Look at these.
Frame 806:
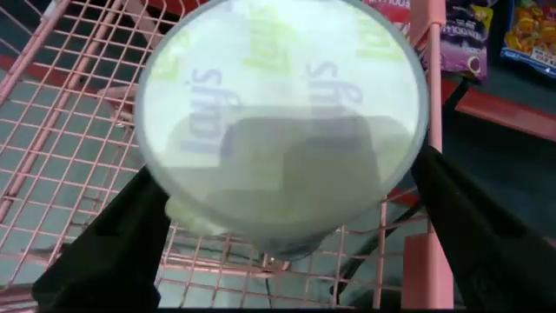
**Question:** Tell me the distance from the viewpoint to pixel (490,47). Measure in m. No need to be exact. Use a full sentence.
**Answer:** In this image, the depth of pixel (490,47) is roughly 0.49 m.

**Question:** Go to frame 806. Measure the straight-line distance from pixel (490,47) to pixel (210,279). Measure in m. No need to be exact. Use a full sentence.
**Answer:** A straight line from pixel (490,47) to pixel (210,279) would be 0.83 m long.

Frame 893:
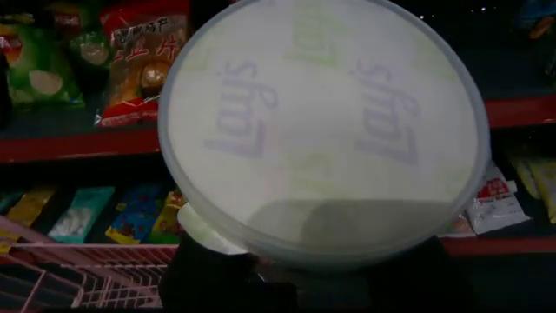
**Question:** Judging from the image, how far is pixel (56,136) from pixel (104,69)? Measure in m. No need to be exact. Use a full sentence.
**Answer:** Pixel (56,136) and pixel (104,69) are 0.18 m apart.

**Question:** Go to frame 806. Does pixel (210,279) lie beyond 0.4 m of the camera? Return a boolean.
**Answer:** True

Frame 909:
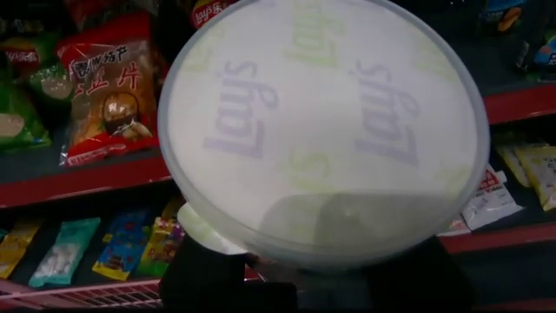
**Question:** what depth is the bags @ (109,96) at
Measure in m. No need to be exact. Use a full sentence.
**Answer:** The photo places the bags @ (109,96) at a depth of 0.47 m.

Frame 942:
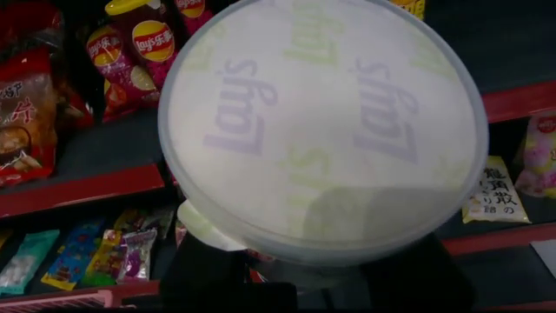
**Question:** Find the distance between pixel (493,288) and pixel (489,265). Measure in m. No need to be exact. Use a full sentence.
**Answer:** The distance separating pixel (493,288) and pixel (489,265) is roughly 0.07 m.

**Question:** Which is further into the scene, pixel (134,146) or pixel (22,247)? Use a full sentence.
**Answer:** Ranking pixel (134,146) and pixel (22,247) by depth, the farther comes out as pixel (22,247).

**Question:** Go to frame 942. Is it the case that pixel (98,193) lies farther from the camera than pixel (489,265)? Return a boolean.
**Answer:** False

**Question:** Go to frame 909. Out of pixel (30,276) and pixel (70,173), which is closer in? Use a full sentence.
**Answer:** In the comparison between pixel (30,276) and pixel (70,173), the closer to the camera is pixel (70,173).

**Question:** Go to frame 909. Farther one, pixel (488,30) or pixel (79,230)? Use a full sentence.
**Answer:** From the camera's viewpoint, the farther of pixel (488,30) and pixel (79,230) is pixel (79,230).

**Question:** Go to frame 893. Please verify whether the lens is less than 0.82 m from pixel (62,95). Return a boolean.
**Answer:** True

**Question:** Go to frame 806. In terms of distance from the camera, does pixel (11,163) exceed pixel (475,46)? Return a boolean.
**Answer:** True

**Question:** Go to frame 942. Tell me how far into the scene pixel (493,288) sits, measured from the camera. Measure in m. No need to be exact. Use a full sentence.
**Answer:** Pixel (493,288) has a depth from the camera of 0.92 m.

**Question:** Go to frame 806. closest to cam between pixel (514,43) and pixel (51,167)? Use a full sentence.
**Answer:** Looking at pixel (514,43) and pixel (51,167), what sits nearer the lens is pixel (514,43).

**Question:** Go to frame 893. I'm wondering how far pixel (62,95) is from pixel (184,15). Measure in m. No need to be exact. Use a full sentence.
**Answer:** The real-world distance between pixel (184,15) and pixel (62,95) is approximately 0.29 m.

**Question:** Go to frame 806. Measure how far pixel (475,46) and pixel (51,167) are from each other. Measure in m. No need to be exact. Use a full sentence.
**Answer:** In the real scene, pixel (475,46) and pixel (51,167) are separated by 1.11 m, point to point.

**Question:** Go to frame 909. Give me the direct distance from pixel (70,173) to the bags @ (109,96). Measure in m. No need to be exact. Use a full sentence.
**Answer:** As the crow flies, pixel (70,173) to the bags @ (109,96) is 0.15 m.

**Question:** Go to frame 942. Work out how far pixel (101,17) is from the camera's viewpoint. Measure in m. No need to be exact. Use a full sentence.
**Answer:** The camera is separated from pixel (101,17) by 0.56 m.

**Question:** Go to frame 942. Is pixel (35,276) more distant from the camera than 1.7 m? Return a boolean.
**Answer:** False

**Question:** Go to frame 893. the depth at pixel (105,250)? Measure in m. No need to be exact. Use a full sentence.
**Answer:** The camera sees pixel (105,250) at a depth of 0.56 m.

